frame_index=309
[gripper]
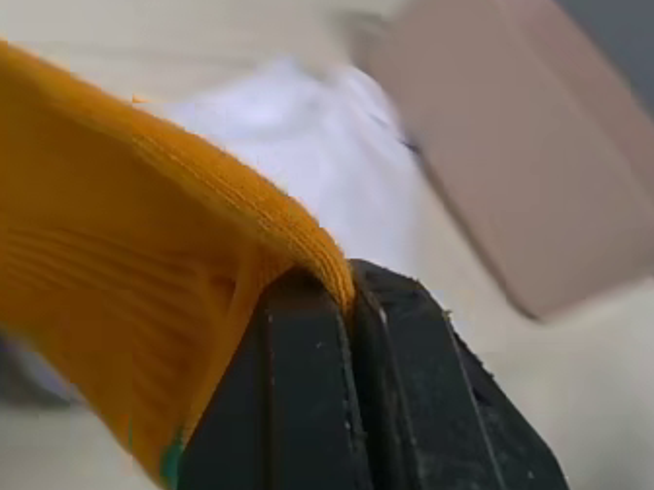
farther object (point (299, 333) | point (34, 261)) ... Point (34, 261)
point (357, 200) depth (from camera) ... 38.7 centimetres
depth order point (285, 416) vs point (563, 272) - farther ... Point (563, 272)
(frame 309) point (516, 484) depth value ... 6.3 centimetres
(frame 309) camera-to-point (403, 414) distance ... 6.6 centimetres
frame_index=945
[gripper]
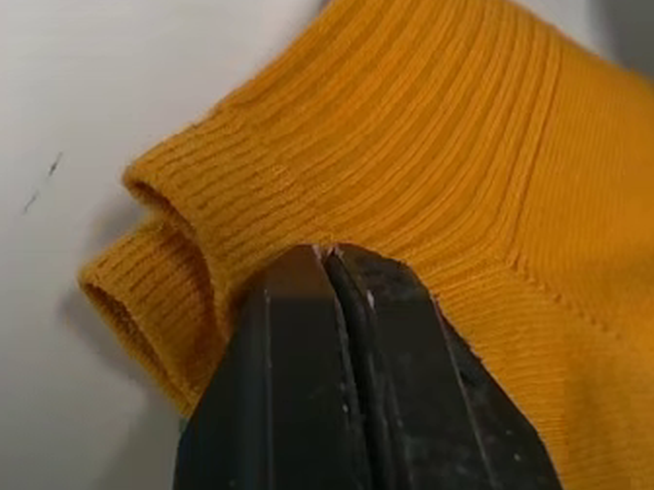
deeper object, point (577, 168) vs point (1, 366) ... Point (577, 168)
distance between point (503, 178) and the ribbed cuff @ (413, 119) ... 1.7 centimetres
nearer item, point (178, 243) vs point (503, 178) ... Point (178, 243)
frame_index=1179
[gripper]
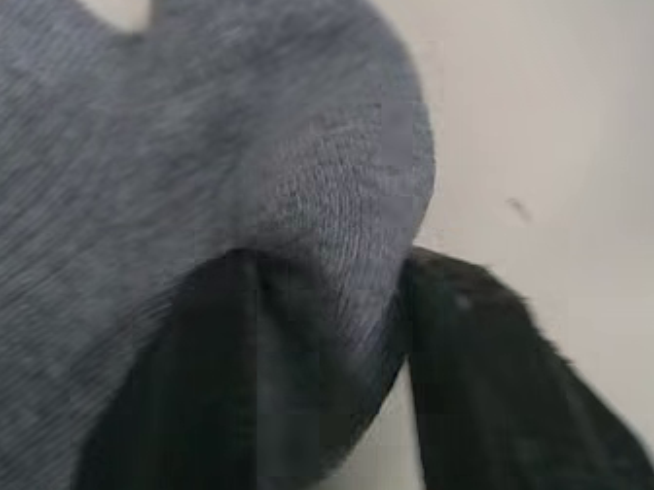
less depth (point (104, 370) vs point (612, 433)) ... Point (612, 433)
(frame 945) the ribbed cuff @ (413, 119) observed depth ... 11.8 centimetres
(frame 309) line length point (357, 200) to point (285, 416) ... 32.5 centimetres
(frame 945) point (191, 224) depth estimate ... 9.4 centimetres
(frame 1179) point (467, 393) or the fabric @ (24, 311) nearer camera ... Point (467, 393)
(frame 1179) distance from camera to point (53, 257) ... 10.0 centimetres
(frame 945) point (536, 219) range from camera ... 12.2 centimetres
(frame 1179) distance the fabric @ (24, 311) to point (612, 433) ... 6.9 centimetres
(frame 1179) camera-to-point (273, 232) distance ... 8.9 centimetres
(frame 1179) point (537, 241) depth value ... 14.4 centimetres
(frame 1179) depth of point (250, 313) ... 7.7 centimetres
